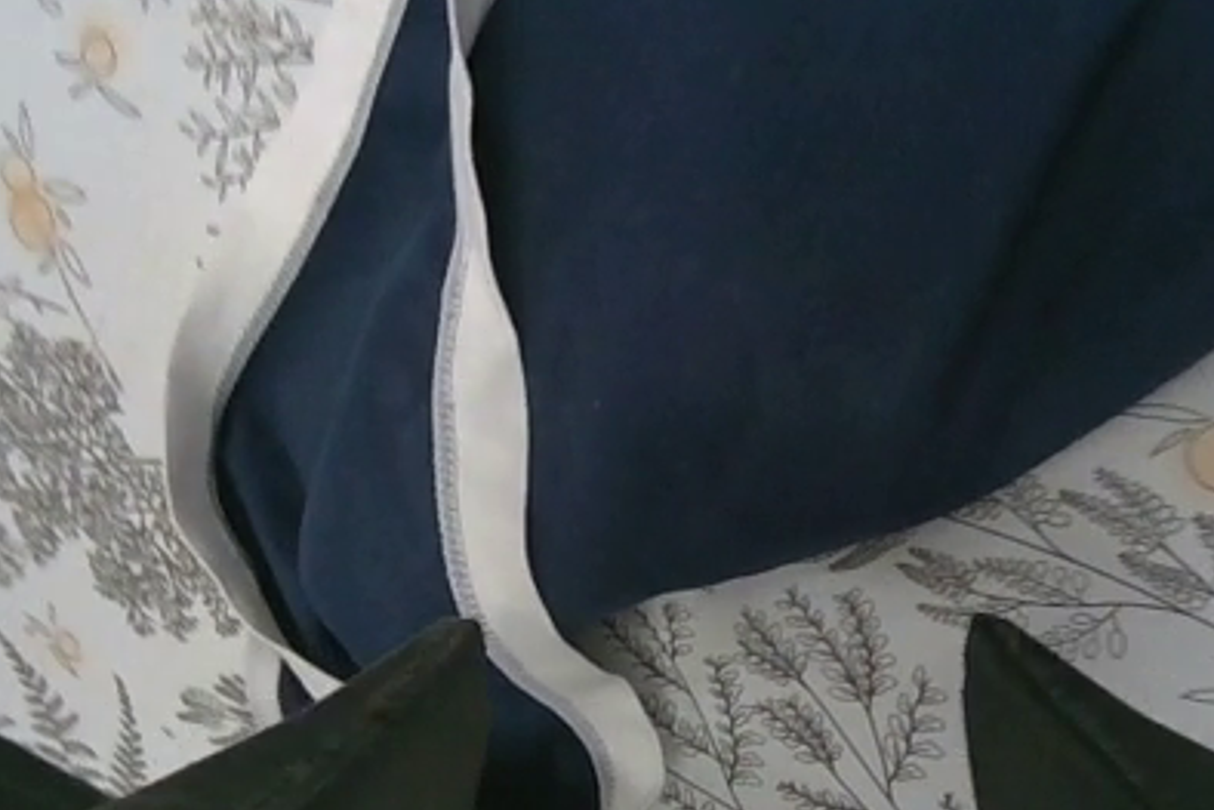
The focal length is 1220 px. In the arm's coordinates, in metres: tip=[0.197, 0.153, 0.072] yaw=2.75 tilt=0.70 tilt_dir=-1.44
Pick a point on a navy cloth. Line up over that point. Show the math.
Navy cloth: pixel (895, 140)
Where the gripper would land: (819, 557)
Gap right in the image ≈ 0.011 m
Gap up in the image ≈ 0.061 m
Image right, in the arm's axes = (cos(yaw), sin(yaw)) = (cos(2.75), sin(2.75)) = (-0.924, 0.382)
Image up, in the arm's axes = (-sin(yaw), cos(yaw)) = (-0.382, -0.924)
Move = gap right · image right + gap up · image up = 0.011 · (-0.924, 0.382) + 0.061 · (-0.382, -0.924) = (-0.033, -0.052) m
Goal = tip + move = (0.197, 0.153) + (-0.033, -0.052) = (0.164, 0.101) m
Length of the move = √((-0.033)² + (-0.052)²) = 0.062 m
Lined up to begin with (within 0.02 m)? 0.062 ≥ 0.02, so no
